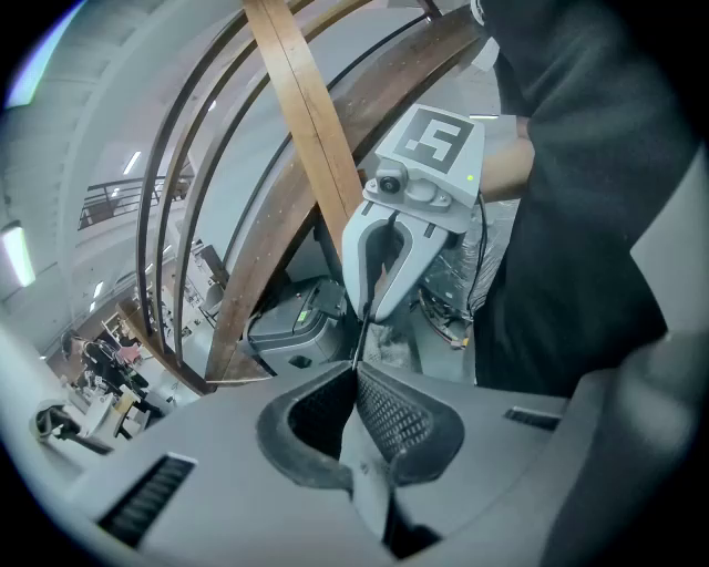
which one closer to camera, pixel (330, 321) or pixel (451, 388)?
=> pixel (451, 388)
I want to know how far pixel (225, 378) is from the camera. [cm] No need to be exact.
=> 130
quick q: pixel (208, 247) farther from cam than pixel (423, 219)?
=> yes
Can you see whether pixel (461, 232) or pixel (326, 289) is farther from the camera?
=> pixel (326, 289)
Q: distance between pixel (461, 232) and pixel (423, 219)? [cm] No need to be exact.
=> 4
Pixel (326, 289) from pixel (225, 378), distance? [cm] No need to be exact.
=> 147
